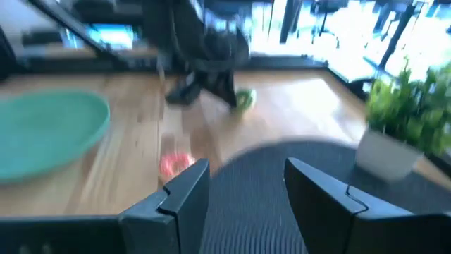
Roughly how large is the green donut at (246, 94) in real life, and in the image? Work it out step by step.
Actual size ≈ 3.8 cm
Edge pixels: (245, 89), (246, 109)
Size in pixels = sqrt((246 - 245)^2 + (109 - 89)^2) = 20 px
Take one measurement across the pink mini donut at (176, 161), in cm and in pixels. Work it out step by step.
Actual size ≈ 4.2 cm
Edge pixels: (160, 172), (187, 154)
Size in pixels = sqrt((187 - 160)^2 + (172 - 154)^2) = 32 px
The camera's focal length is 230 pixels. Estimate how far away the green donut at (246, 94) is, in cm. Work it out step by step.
Distance = focal length * actual size / size in pixels = 230 * 3.8 / 20 = 43.7 cm
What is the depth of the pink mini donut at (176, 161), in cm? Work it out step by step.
Distance = focal length * actual size / size in pixels = 230 * 4.2 / 32 = 30.2 cm
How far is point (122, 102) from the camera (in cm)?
42.7
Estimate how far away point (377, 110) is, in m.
0.277
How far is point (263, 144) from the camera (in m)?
0.359
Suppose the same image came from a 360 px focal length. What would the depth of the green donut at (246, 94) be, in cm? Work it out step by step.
Distance = focal length * actual size / size in pixels = 360 * 3.8 / 20 = 68.4 cm
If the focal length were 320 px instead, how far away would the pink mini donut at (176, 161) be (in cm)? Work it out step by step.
Distance = focal length * actual size / size in pixels = 320 * 4.2 / 32 = 42.0 cm
